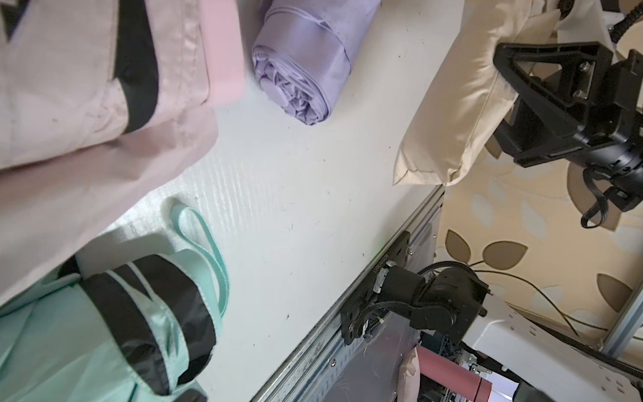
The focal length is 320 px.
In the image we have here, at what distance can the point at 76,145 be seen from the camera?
11.7 cm

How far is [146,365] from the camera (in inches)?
5.39

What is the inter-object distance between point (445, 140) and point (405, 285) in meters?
0.266

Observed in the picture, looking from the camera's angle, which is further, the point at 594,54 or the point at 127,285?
the point at 594,54

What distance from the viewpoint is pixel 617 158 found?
0.696 feet

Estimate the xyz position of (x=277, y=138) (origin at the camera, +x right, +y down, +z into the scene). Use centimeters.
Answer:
(-3.0, -4.1, 23.9)

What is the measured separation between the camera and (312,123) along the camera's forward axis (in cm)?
22.5

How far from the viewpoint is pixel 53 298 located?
138 millimetres

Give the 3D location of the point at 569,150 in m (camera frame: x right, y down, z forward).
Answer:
(0.183, -0.035, 0.214)

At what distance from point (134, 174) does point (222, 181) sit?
0.248ft

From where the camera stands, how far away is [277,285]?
0.283 m

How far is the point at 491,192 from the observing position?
62.5 centimetres

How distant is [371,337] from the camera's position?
0.515 m

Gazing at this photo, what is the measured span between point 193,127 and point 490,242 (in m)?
0.674

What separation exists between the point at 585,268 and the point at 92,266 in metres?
0.750

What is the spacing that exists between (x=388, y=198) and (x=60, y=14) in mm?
370

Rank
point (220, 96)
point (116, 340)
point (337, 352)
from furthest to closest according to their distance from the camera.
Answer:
point (337, 352) → point (220, 96) → point (116, 340)

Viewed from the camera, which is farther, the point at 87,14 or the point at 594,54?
the point at 594,54

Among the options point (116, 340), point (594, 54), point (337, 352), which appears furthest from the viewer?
point (337, 352)

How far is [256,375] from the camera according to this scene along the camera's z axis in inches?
11.48

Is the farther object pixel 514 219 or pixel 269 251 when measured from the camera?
pixel 514 219

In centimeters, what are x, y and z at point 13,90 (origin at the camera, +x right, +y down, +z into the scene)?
(-7.8, -2.6, 9.6)
